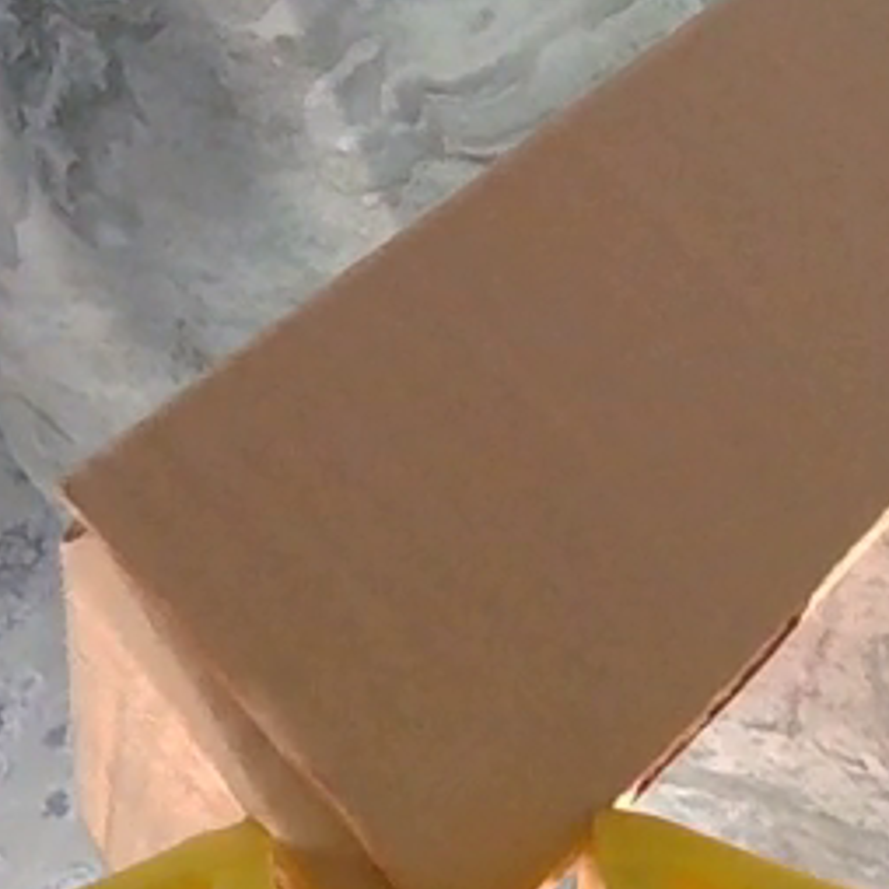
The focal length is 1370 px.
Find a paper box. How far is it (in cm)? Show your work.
Location: (635, 481)
Endpoints: (417, 226), (803, 612)
Apparent size = √((803 - 417)² + (612 - 226)²) = 546 px
Actual size ≈ 3.9 cm
Depth = focal length · actual size / apparent size = 1370 · 3.9 / 546 = 9.8 cm
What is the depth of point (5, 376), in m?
0.584
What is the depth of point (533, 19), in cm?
18.9
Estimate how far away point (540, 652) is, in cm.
9.0
